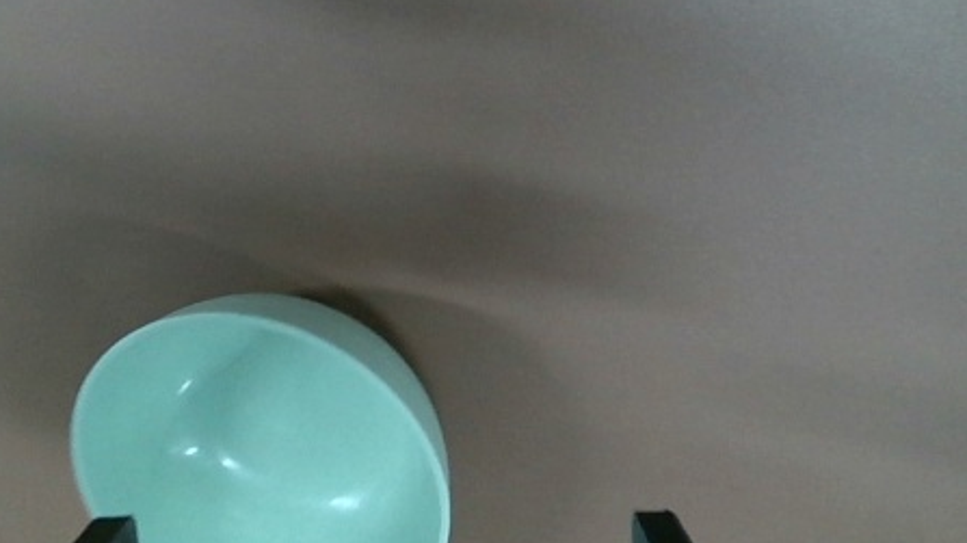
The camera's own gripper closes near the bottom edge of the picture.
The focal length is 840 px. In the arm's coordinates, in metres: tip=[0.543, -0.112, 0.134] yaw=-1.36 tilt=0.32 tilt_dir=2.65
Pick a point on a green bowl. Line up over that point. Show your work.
Green bowl: at (269, 442)
Going straight down, the gripper lands at: (494, 247)
Error right in the image ≈ -0.091 m
Error up in the image ≈ -0.090 m
Image right, in the arm's axes = (cos(yaw), sin(yaw)) = (cos(-1.36), sin(-1.36)) = (0.209, -0.978)
Image up, in the arm's axes = (-sin(yaw), cos(yaw)) = (0.978, 0.209)
Move = error right · image right + error up · image up = -0.091 · (0.209, -0.978) + (-0.090) · (0.978, 0.209) = (-0.107, 0.070) m
New position = tip + move = (0.543, -0.112) + (-0.107, 0.070) = (0.436, -0.042) m
Distance to move = √((-0.107)² + 0.070²) = 0.128 m
Lined up already (within 0.02 m)? 0.128 ≥ 0.02, so no
